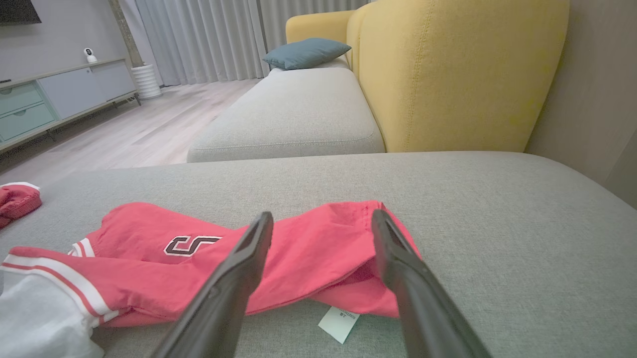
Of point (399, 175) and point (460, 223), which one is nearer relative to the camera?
point (460, 223)

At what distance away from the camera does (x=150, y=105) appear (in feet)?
8.84

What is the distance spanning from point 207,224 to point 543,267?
13.91 inches

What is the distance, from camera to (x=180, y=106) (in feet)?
8.22

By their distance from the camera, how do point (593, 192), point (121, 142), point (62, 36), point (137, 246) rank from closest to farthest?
point (137, 246) → point (593, 192) → point (121, 142) → point (62, 36)

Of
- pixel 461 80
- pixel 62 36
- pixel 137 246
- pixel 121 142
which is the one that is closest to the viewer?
pixel 137 246

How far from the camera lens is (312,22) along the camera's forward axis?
2437 mm

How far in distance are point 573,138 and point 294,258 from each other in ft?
1.94

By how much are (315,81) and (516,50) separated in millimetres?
852

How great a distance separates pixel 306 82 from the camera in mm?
1137

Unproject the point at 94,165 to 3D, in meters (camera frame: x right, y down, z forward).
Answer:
(-1.378, -0.203, 1.460)

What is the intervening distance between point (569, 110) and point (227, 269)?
26.44 inches

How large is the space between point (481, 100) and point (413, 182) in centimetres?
29.3

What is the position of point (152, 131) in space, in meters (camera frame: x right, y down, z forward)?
(-1.326, -0.542, 1.928)

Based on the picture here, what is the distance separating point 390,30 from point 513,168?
1.501 ft

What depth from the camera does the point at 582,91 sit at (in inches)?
16.79

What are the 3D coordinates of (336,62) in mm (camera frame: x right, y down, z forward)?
(126, -962, 1720)

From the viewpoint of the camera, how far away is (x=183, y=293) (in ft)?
0.68

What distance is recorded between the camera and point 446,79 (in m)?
0.48

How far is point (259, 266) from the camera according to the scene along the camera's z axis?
88mm

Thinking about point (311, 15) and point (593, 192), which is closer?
point (593, 192)

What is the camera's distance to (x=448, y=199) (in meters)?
0.33
